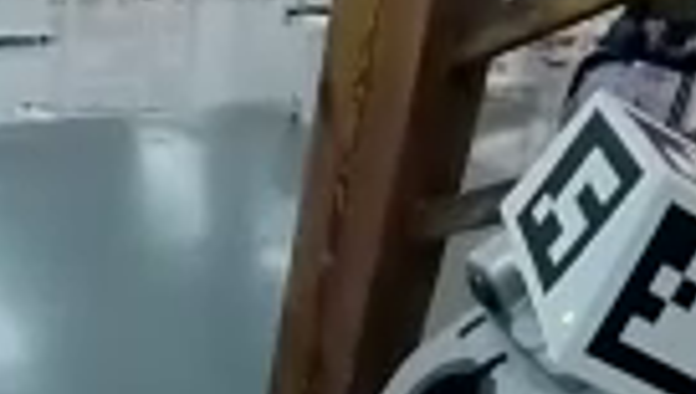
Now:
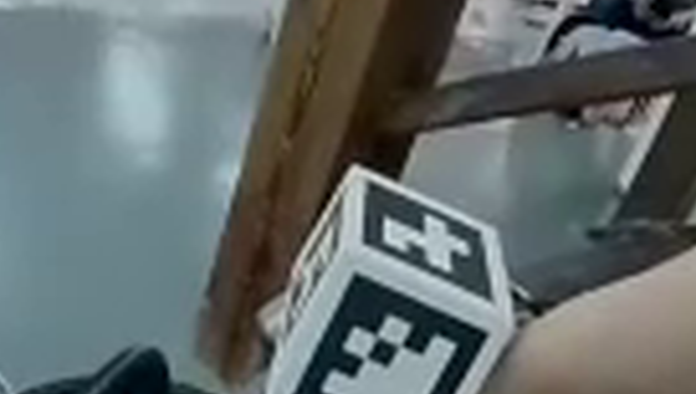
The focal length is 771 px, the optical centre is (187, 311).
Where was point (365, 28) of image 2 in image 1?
[388, 149]
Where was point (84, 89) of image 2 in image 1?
[125, 194]
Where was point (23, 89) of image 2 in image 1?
[67, 200]
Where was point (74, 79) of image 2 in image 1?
[114, 184]
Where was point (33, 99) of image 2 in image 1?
[78, 210]
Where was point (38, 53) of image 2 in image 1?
[77, 163]
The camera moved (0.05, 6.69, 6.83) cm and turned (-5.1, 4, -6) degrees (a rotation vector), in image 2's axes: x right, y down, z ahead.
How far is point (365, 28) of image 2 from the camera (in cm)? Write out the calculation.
Match in image 1: (388, 149)
Lens distortion: too large to triangulate
Depth ≈ 84.8 cm
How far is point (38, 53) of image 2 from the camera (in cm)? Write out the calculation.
Match in image 1: (77, 163)
Lens distortion: too large to triangulate
Depth ≈ 237.3 cm
